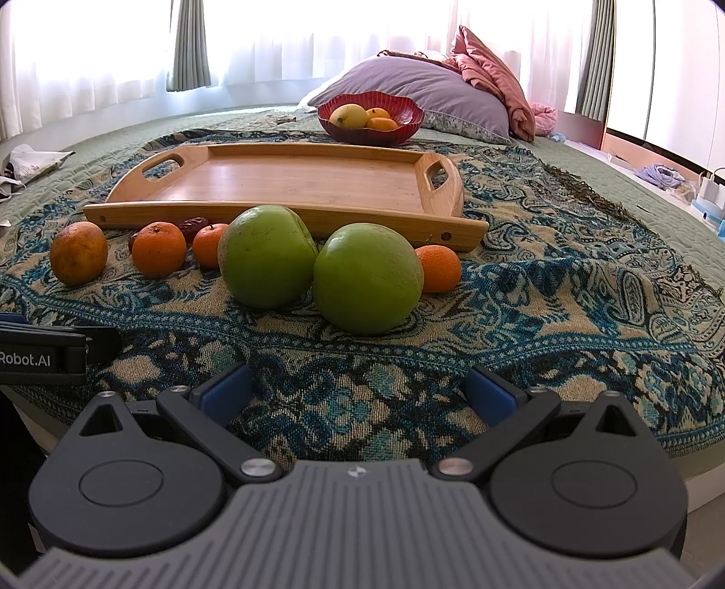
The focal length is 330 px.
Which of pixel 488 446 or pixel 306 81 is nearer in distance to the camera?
pixel 488 446

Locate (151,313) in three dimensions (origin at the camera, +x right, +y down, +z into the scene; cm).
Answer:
(-12.0, 1.5, 17.0)

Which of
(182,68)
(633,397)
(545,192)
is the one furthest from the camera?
(182,68)

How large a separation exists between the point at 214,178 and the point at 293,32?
5.192 feet

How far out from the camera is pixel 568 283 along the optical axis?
196 mm

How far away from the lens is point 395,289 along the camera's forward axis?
156mm

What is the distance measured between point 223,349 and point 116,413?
92mm

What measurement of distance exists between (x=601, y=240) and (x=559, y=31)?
1738 mm

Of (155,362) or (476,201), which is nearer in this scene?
(155,362)

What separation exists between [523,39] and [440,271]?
182.8cm

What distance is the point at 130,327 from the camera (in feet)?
0.521

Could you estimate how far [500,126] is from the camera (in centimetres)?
83.5

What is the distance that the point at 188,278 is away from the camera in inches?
7.84

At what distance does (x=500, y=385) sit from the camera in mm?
100

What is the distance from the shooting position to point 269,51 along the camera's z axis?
1441mm

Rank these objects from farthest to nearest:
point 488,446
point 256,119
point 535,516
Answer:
point 256,119 → point 488,446 → point 535,516

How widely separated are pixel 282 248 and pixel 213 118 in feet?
4.128

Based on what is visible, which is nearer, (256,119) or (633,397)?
(633,397)

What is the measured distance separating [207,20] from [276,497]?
213.0cm

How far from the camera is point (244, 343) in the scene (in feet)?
0.529

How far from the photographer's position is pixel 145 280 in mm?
198

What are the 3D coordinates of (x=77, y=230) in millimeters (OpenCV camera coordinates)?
(-205, -42, 180)

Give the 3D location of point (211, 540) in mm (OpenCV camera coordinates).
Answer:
(-22, 38, 36)
